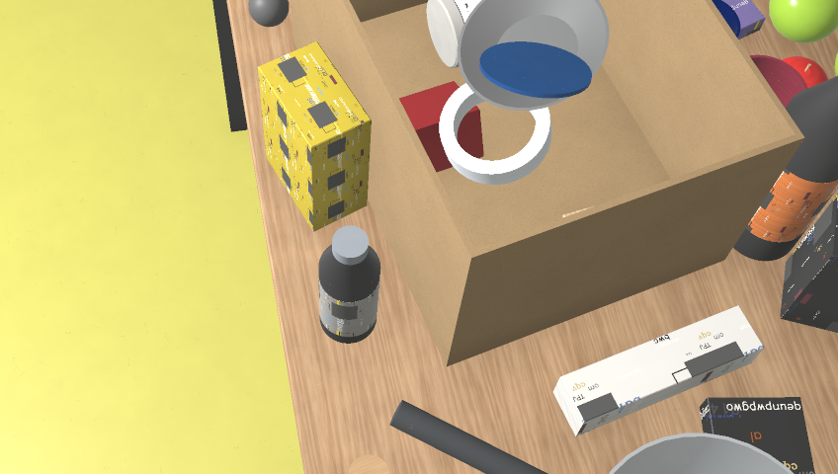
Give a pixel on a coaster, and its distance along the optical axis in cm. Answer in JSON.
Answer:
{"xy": [536, 69], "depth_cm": 101.5}

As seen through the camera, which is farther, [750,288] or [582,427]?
[750,288]

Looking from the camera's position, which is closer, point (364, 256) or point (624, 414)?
point (364, 256)

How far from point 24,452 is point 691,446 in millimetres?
1272

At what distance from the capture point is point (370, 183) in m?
1.11

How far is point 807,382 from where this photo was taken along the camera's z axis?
1082 mm

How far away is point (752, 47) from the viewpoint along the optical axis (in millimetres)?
1266

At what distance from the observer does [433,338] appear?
1077 mm

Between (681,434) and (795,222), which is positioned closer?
(681,434)

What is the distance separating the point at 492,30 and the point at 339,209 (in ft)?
0.73

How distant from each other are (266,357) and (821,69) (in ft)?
3.62

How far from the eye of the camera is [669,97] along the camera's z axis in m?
1.12

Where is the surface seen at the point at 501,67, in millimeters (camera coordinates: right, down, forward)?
(72, -148, 1011)

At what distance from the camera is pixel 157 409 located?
1920mm

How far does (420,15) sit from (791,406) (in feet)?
1.82

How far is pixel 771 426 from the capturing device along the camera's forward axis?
103.1 centimetres

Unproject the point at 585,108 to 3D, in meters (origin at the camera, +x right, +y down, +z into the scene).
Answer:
(0.174, -0.134, 1.210)

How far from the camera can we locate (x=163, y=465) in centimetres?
187.6

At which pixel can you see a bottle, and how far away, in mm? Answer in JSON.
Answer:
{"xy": [349, 286], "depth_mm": 973}
